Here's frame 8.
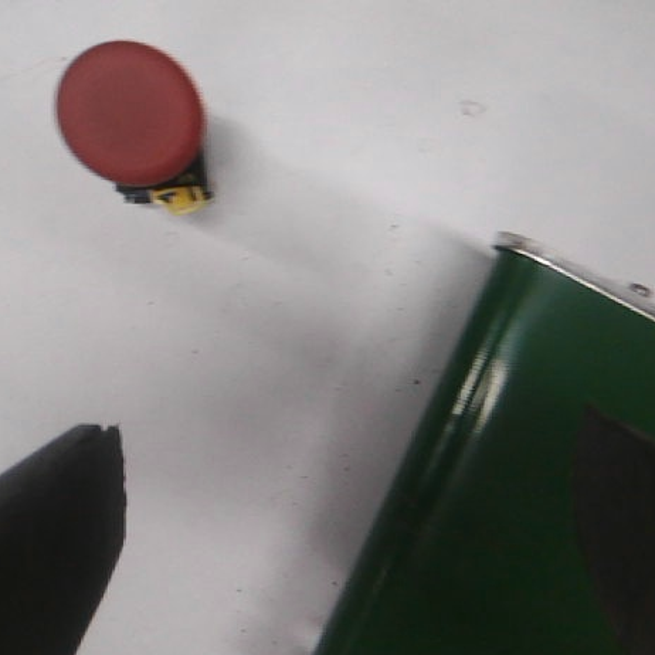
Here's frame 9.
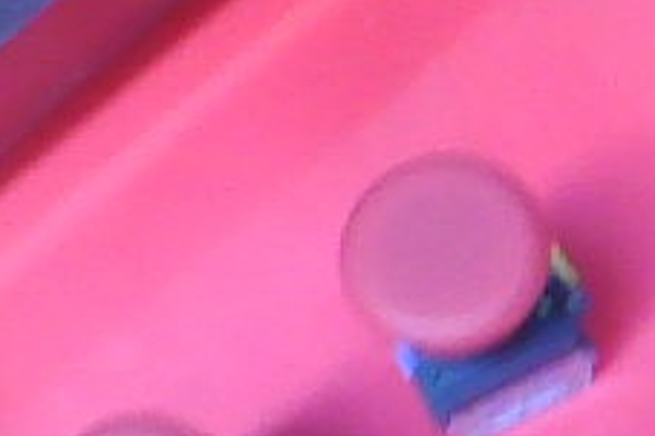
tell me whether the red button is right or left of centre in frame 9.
right
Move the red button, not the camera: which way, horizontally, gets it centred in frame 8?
right
